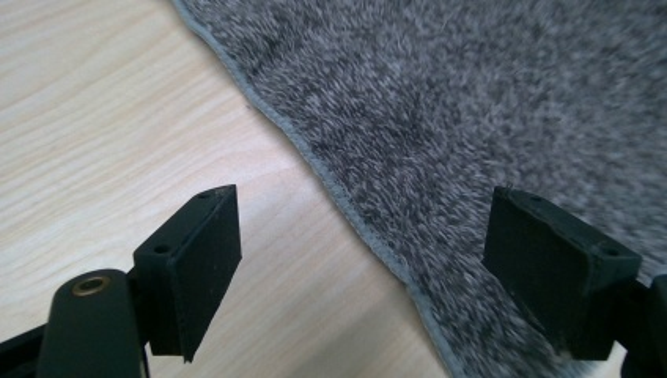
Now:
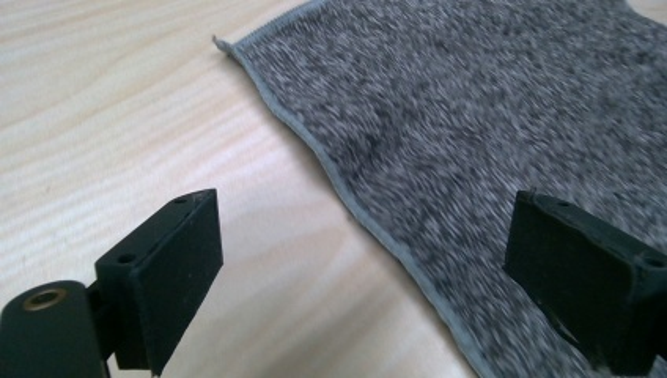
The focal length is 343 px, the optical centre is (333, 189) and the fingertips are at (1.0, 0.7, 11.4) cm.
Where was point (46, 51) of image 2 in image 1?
[48, 36]
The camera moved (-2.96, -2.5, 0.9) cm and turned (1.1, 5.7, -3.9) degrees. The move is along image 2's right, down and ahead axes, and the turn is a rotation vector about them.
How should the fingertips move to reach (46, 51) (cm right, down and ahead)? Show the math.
Match in image 1: (48, 36)
Lens distortion: small
Without the rotation = (48, 36) rotated by (-1.1, -5.7, 3.9) degrees = (0, 8)
Parallax in x = 0 - 46 = -46 px
Pixels from centre = 0 - 333 = -333 px
Depth = (focal length * move right - pixels from centre * move ahead) / parallax = (343 * (-2.96) - (-333) * 0.9) / (-46) = (-1015.28 - (-299.7)) / (-46) = -715.58 / (-46) = 15.6 cm
Right of the camera ~ -13.2 cm
Down from the camera ~ -6.4 cm
From the fingertips = (right, down, depth) - fingertips = (-13.2, -6.4, 15.6) - (1.0, 0.7, 11.4) = (-14.2, -7.1, 4.2) cm
Between the fingers? no
